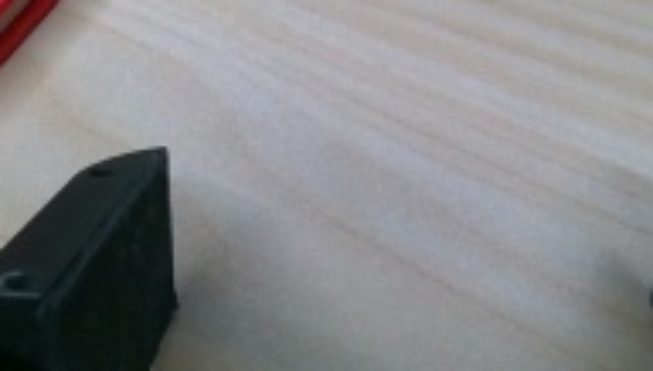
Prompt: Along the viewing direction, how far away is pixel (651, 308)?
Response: about 10.4 centimeters

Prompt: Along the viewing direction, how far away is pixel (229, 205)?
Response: about 11.2 centimeters

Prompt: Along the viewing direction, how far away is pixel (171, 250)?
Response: about 10.2 centimeters

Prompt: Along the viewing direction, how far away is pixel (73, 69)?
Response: about 12.5 centimeters

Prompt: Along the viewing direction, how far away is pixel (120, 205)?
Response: about 7.6 centimeters

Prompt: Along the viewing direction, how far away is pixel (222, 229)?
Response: about 11.1 centimeters

